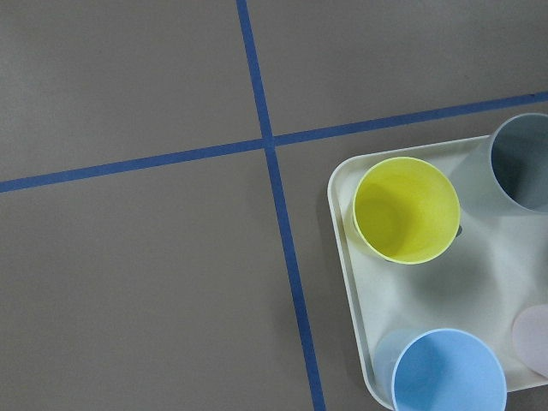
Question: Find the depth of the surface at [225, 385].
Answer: 0.337 meters

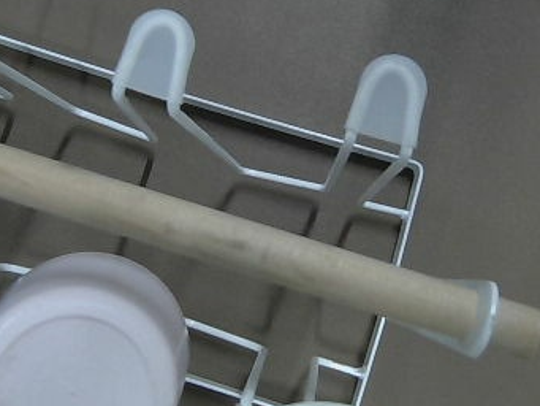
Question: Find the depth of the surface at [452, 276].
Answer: 0.360 meters

